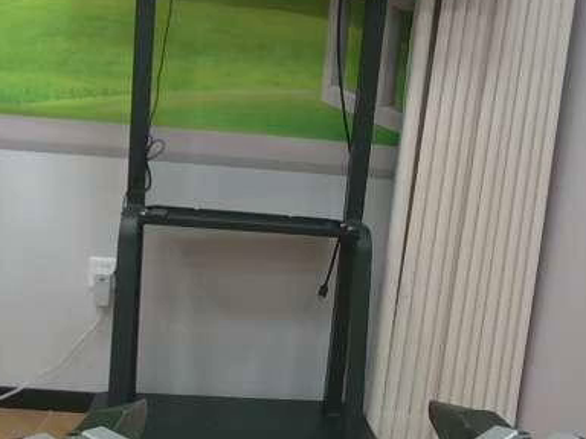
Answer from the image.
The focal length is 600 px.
> Compute the norm of the vector from the spot at (12, 233) to the spot at (367, 261). Measure in centimeters.
approx 89 centimeters
> How far away does the spot at (481, 84) sit from the point where this was shot in centimeters?
Around 143 centimeters.
> What depth would a depth sensor at the camera report for the spot at (380, 70) in centimeters?
153 centimeters or so.
> Judging from the image, how far is the spot at (380, 70) from the spot at (145, 201) in centimeters?
67 centimeters
> Report the point-to-point distance between the spot at (43, 346) and the spot at (481, 84). Measure in centimeters.
Just about 127 centimeters.
> Camera distance of the spot at (12, 233) in centimeters?
Close to 149 centimeters.
> Depth estimate for the spot at (438, 96), please. Measure in centimeters.
Roughly 142 centimeters from the viewpoint.
